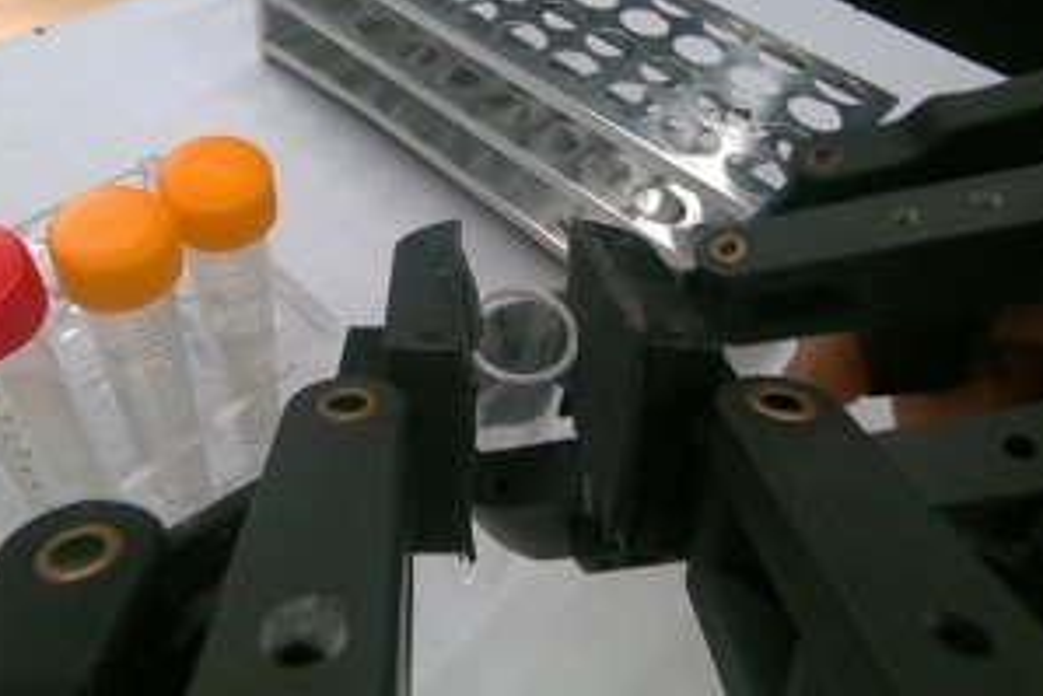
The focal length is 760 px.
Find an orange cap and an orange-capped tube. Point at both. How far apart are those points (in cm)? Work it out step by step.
Orange cap: at (218, 190), depth ≈ 13.5 cm
Orange-capped tube: at (110, 232), depth ≈ 12.5 cm
Gap in the image plane ≈ 1.7 cm
Depth gap = 13.5 − 12.5 = 1.0 cm
Total distance = √(gap in the image plane² + depth gap²) = √(1.7² + 1.0²) = 2.0 cm
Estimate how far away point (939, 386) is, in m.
0.131
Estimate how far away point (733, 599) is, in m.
0.072
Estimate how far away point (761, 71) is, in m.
0.270
